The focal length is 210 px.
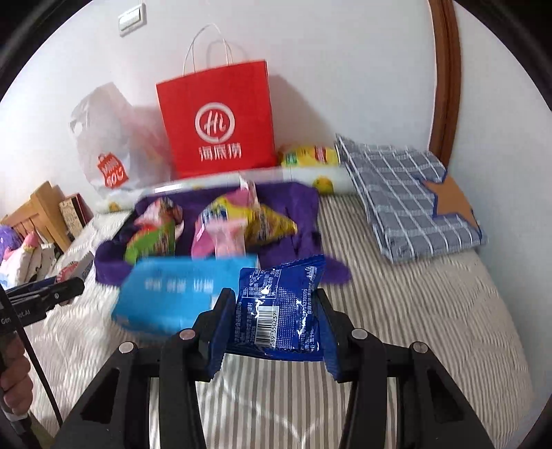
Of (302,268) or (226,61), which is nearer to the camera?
(302,268)

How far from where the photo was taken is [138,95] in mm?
381

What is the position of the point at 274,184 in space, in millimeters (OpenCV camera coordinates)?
(3, -103, 389)

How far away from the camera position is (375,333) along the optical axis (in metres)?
0.194

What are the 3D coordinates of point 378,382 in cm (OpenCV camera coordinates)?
(3.3, 4.5, 4.9)

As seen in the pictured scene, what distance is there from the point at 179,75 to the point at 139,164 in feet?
0.794

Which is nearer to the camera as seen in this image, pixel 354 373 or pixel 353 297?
pixel 354 373

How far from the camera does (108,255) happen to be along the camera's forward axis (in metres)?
0.278

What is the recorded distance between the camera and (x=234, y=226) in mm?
253

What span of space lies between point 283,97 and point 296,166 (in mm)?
189

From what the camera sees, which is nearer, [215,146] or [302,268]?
[302,268]

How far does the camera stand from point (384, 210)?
0.285 m

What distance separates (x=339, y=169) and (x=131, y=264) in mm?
398

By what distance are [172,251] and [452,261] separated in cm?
43.5

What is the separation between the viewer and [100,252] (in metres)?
0.267

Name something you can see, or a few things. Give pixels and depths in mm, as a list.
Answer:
- folded grey checked cloth [410, 200]: 320 mm
- dark blue snack packet [281, 305]: 109 mm

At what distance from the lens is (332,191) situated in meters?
0.403

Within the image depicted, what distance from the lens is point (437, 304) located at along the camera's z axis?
20.4cm
